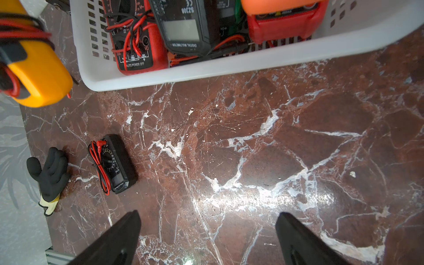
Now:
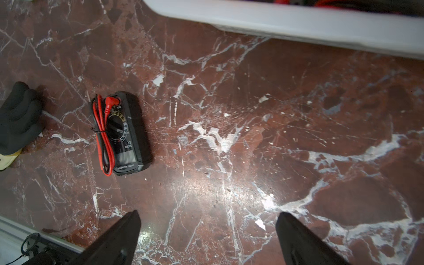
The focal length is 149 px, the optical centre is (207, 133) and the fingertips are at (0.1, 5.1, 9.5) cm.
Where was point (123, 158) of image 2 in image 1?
[116, 180]
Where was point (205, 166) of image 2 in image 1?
[170, 170]
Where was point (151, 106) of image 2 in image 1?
[128, 138]
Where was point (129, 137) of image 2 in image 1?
[116, 164]
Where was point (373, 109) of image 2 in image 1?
[254, 98]
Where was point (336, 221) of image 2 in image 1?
[261, 185]
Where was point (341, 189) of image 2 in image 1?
[256, 160]
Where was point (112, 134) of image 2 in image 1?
[107, 165]
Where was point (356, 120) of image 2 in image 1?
[247, 108]
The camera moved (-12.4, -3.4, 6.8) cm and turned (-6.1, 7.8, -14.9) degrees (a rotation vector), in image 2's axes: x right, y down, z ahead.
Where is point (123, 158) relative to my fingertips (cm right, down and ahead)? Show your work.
Same point in image 1: (116, 180)
Lens distortion: small
Corrected for the turn = (116, 180) rotated by (6.1, -7.8, 14.9) degrees = (80, 138)
Disparity in x = 80 - 123 = -43 px
Pixels from centre = 80 - 207 = -127 px
Depth = (focal length * move right - pixels from centre * move ahead) / disparity = (149 * (-12.4) - (-127) * 6.8) / (-43) = (-1847.6 - (-863.6)) / (-43) = -984 / (-43) = 22.9 cm
Right of the camera ~ -12.8 cm
Down from the camera ~ 3.7 cm
Offset = (right, down, depth) - fingertips = (-12.8, 3.7, 22.9) - (0.1, 5.1, 9.5) = (-12.9, -1.4, 13.4) cm
Between the fingers? no
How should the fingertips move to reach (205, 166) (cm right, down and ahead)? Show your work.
Same point in image 1: (170, 170)
Lens distortion: small
Corrected for the turn = (170, 170) rotated by (6.1, -7.8, 14.9) degrees = (142, 141)
Disparity in x = 142 - 205 = -63 px
Pixels from centre = 142 - 207 = -65 px
Depth = (focal length * move right - pixels from centre * move ahead) / disparity = (149 * (-12.4) - (-65) * 6.8) / (-63) = (-1847.6 - (-442)) / (-63) = -1405.6 / (-63) = 22.3 cm
Right of the camera ~ -0.2 cm
Down from the camera ~ 4.6 cm
Offset = (right, down, depth) - fingertips = (-0.2, 4.6, 22.3) - (0.1, 5.1, 9.5) = (-0.3, -0.5, 12.8) cm
Between the fingers? no
